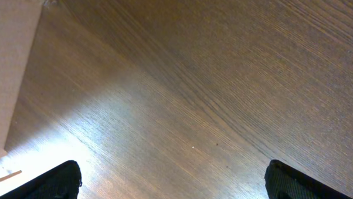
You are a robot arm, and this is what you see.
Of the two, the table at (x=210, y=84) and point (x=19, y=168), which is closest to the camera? The table at (x=210, y=84)
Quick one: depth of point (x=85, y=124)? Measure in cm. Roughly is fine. 36 centimeters
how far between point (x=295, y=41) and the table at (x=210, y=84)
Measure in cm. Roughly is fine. 12 centimeters
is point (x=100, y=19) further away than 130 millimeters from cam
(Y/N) Y
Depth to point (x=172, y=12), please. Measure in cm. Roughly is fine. 26 centimeters
